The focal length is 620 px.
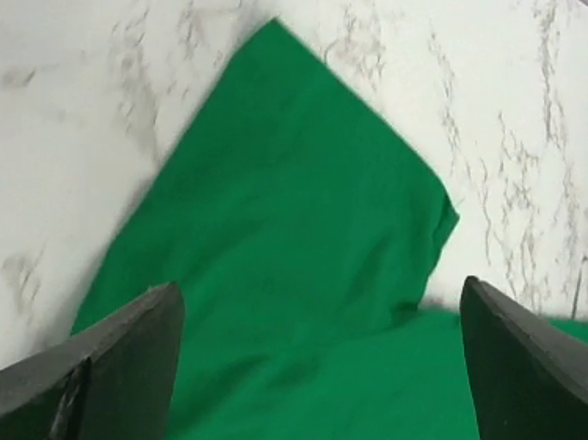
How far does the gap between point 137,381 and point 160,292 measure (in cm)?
2.3

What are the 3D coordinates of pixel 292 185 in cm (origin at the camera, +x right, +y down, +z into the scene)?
(-0.1, -1.7, 29.9)

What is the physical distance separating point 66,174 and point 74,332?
0.06 metres

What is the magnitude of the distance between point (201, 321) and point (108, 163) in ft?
0.27

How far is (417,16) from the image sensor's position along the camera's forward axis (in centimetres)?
33.5

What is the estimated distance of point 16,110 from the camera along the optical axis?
0.23 m

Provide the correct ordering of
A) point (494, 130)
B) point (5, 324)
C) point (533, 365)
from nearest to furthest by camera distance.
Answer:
point (533, 365), point (5, 324), point (494, 130)

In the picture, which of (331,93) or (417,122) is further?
(417,122)

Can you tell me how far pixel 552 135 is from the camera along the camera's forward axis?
16.37 inches

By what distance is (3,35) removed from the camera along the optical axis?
22.8cm

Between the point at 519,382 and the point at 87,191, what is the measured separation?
0.647ft

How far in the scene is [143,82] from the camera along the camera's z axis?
0.26m

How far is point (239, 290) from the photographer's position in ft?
0.95

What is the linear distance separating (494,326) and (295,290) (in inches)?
7.70

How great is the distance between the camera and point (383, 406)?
1.163 feet

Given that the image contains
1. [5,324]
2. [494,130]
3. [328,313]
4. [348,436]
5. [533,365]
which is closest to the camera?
[533,365]

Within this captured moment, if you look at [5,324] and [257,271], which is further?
[257,271]

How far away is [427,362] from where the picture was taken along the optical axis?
0.37m

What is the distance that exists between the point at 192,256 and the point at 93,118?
0.236ft

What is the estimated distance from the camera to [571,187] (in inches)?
17.16

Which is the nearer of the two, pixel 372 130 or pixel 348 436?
pixel 372 130

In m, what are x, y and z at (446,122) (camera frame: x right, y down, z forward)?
(0.090, -0.057, 0.358)

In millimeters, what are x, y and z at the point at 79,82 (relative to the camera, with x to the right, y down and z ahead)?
(-84, -54, 244)
